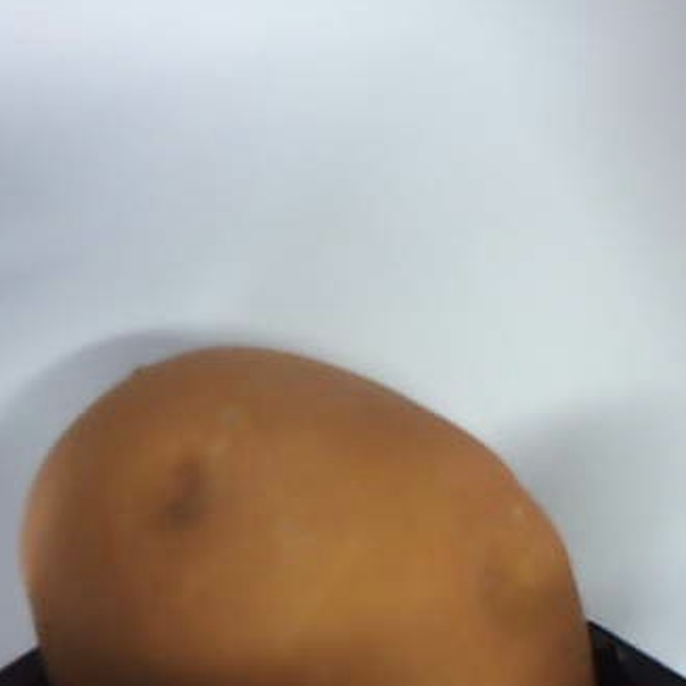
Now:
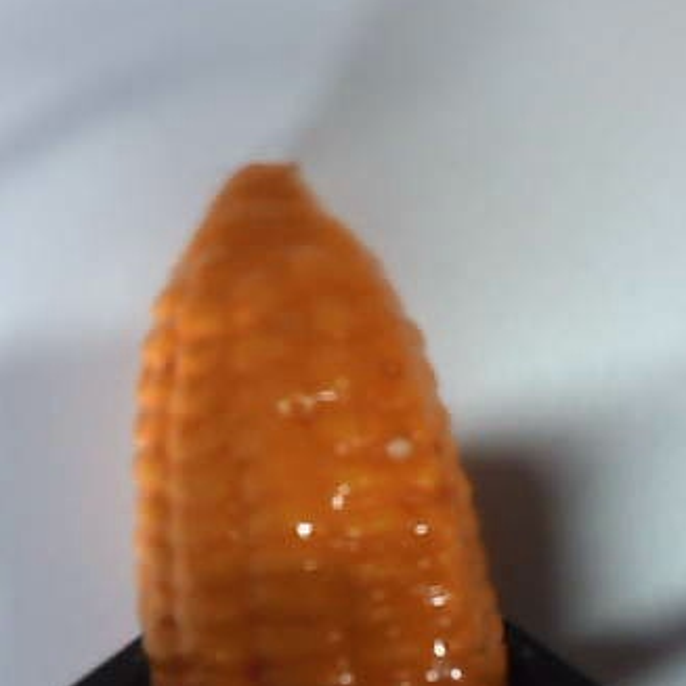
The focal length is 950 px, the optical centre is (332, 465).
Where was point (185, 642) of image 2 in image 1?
moved
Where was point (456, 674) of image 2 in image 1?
moved
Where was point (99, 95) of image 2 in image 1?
out of view
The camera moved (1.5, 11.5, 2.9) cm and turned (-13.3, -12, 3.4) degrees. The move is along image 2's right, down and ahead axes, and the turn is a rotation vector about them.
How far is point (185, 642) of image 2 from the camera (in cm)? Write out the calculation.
Same point in image 1: it moved, so can't triangulate
Depth by eye ≈ 10.3 cm
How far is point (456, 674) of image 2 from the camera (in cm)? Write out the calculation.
Same point in image 1: it moved, so can't triangulate
Depth by eye ≈ 10.1 cm
